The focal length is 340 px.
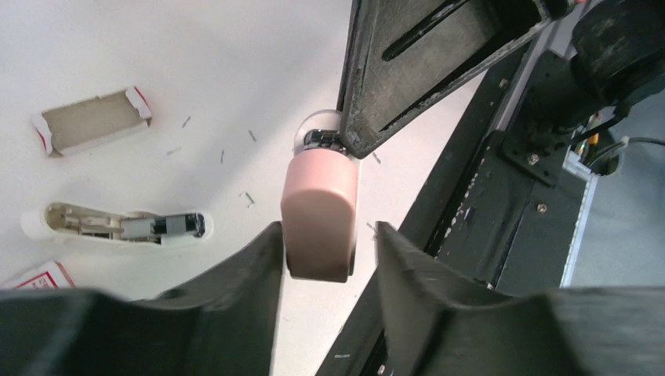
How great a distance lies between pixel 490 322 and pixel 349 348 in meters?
0.24

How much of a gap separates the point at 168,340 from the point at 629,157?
52.7cm

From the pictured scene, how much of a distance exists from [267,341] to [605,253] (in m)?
0.38

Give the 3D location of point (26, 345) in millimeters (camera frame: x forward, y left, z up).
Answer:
(31, 29, -14)

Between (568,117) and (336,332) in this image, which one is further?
(568,117)

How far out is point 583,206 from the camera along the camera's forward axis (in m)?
0.36

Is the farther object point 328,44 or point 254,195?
point 328,44

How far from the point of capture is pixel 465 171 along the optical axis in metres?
0.35

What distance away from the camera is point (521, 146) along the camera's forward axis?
0.36 meters

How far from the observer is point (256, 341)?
0.296ft

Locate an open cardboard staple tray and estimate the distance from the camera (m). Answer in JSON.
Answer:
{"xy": [89, 126], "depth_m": 0.275}

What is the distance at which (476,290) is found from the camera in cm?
7.7

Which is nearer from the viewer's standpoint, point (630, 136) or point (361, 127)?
point (361, 127)

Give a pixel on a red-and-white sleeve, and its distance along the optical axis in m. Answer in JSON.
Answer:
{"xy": [42, 276], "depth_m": 0.220}

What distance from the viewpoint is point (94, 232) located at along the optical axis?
21.2cm

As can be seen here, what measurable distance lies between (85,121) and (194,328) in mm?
300

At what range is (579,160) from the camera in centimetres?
38.4

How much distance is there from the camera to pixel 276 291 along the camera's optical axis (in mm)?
123

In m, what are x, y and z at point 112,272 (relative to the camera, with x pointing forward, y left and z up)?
(0.243, 0.162, -0.059)
